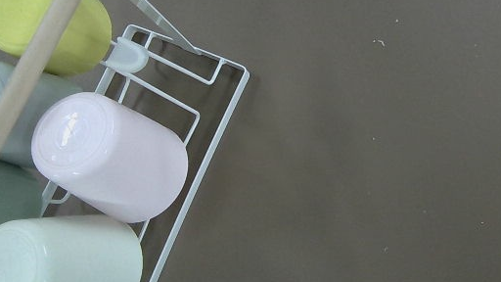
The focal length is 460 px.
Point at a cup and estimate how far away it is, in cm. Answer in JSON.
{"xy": [111, 156], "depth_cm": 26.9}
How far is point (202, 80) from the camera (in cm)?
41.1
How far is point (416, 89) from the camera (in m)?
0.415
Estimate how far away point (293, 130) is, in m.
0.420
